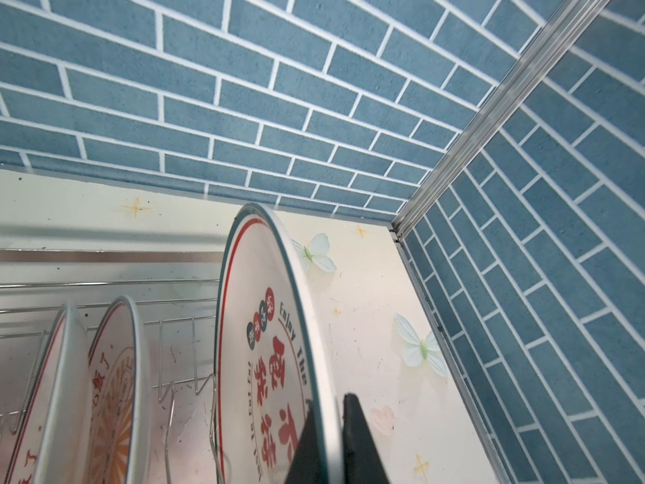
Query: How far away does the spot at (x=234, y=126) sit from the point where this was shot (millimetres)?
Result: 404 millimetres.
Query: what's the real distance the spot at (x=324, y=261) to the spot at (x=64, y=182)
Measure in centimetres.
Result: 37.1 centimetres.
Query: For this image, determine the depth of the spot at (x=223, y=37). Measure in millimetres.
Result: 326 millimetres.
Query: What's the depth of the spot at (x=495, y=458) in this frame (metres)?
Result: 0.401 metres.
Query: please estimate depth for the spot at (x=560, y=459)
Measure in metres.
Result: 0.351 metres.
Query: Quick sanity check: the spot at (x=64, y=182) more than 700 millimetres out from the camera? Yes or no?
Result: No.
